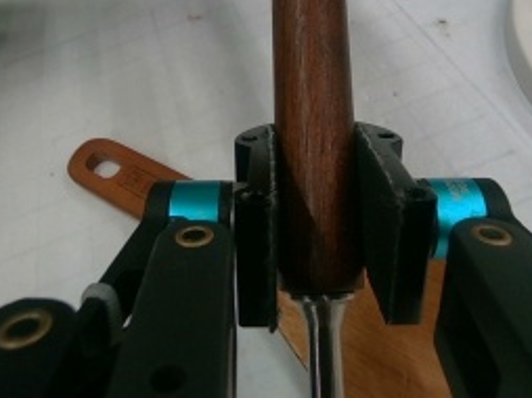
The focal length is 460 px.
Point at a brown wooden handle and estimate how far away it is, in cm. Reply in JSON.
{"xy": [321, 267], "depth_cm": 8.2}
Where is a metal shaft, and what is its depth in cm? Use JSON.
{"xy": [321, 306], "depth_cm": 8.4}
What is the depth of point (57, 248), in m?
0.188
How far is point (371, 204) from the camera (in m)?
0.081
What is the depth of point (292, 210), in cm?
8.5
